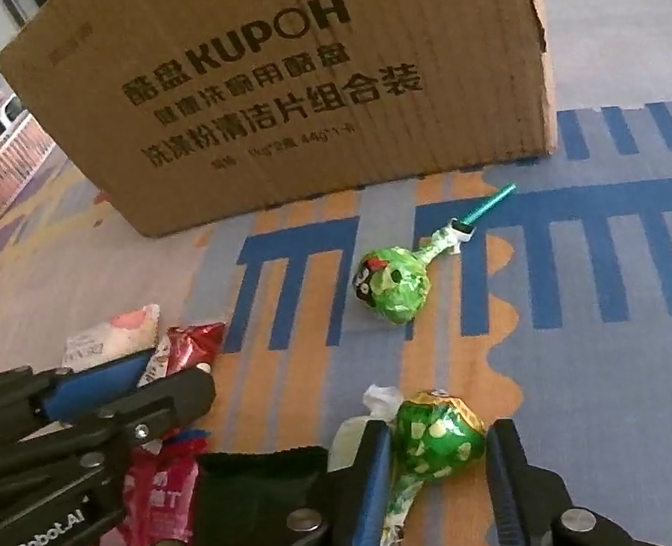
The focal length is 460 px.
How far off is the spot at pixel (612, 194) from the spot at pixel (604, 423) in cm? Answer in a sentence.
In the real scene, the spot at pixel (604, 423) and the spot at pixel (612, 194) are separated by 9.1cm, point to point.
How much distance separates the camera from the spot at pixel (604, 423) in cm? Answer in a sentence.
The distance between the lens and the spot at pixel (604, 423) is 10.8cm.
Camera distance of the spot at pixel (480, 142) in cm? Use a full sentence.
The distance between the camera and the spot at pixel (480, 142) comes out to 17.4cm.
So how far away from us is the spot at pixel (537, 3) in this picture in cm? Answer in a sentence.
From the lens, the spot at pixel (537, 3) is about 12.0cm away.
